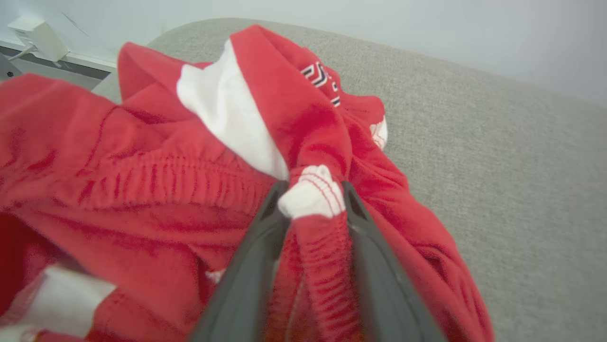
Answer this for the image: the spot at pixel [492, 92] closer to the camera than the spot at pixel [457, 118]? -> nope
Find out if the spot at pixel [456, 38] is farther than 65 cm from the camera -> nope
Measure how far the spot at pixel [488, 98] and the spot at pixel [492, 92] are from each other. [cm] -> The distance is about 1.2 cm.
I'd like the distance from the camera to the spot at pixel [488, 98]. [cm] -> 17.5 cm from the camera.
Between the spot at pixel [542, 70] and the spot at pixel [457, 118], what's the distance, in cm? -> Straight line: 29.3 cm.
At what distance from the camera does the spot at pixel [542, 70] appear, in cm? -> Roughly 30.3 cm.
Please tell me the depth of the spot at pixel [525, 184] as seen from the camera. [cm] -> Close to 12.5 cm.
